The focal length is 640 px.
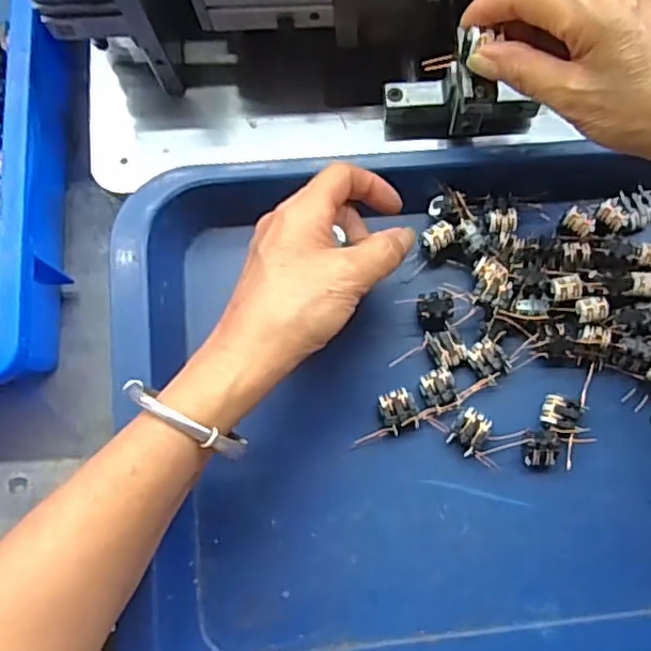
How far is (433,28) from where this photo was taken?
379 mm

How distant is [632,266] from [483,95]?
0.135m

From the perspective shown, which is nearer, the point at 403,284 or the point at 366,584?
the point at 366,584

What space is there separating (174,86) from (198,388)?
21.3cm

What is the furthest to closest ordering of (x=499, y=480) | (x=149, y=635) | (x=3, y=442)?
1. (x=3, y=442)
2. (x=499, y=480)
3. (x=149, y=635)

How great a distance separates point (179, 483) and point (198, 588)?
0.103 m

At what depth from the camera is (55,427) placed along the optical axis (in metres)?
0.421

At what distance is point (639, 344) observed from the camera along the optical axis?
34.8 centimetres

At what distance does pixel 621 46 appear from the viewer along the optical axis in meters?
0.250

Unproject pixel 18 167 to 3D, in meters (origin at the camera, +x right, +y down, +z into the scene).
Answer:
(-0.158, -0.082, 0.372)

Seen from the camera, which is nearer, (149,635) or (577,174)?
(149,635)

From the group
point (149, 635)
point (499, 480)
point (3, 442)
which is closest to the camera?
point (149, 635)

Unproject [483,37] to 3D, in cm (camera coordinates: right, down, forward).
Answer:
(7.8, -13.7, 30.7)

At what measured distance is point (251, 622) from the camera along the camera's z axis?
13.77 inches

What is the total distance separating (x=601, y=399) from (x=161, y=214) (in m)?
0.272

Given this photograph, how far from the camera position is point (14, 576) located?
263mm

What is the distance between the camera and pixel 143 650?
316mm

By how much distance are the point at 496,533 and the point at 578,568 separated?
0.050 meters

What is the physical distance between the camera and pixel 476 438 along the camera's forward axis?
34.8 cm

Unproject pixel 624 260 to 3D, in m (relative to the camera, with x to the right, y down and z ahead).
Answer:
(0.177, -0.038, 0.357)

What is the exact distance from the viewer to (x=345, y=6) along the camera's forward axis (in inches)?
14.08

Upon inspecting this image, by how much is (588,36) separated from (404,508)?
9.86 inches

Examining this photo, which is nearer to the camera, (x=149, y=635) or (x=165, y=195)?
(x=149, y=635)
